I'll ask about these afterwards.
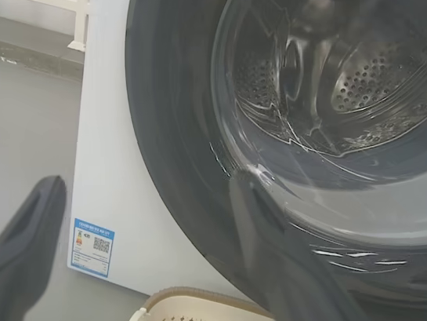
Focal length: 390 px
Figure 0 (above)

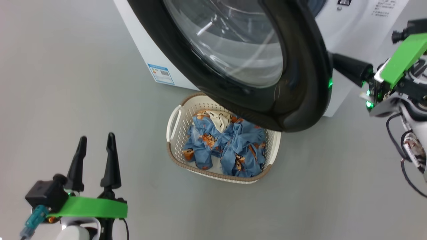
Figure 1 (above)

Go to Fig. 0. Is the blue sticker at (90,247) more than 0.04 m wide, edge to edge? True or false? True
